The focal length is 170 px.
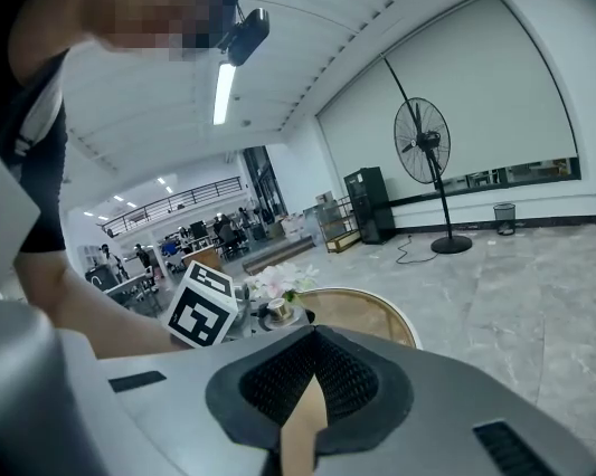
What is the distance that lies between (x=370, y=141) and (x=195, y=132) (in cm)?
330.3

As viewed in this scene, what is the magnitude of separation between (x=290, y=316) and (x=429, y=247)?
1937mm

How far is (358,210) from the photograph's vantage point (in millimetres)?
2374

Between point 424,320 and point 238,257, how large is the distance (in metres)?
4.314

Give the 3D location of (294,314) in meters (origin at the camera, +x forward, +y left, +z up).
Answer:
(0.227, 0.006, -0.109)

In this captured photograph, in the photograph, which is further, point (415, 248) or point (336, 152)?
point (336, 152)

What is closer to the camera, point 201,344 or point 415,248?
point 201,344

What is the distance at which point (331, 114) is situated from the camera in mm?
2823

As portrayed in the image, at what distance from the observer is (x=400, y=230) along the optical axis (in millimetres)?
2297

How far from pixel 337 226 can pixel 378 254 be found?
125.4cm

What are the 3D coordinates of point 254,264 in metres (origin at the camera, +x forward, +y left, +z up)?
(3.464, 0.915, -0.543)

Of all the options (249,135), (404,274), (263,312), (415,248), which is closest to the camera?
(263,312)

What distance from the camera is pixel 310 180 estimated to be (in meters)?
3.868

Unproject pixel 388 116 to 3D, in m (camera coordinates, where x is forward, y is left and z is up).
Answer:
(1.966, -1.281, 1.804)

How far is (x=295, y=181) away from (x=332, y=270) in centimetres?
314.7

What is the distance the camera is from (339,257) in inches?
93.23

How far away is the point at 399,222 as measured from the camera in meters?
2.269

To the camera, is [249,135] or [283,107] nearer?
[283,107]

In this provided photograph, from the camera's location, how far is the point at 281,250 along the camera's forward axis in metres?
3.626

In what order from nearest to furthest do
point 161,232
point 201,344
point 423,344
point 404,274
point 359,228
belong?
1. point 201,344
2. point 423,344
3. point 404,274
4. point 359,228
5. point 161,232

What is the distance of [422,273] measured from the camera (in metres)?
1.168

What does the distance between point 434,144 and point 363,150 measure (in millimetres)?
1564

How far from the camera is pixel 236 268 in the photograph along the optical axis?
3.615 m
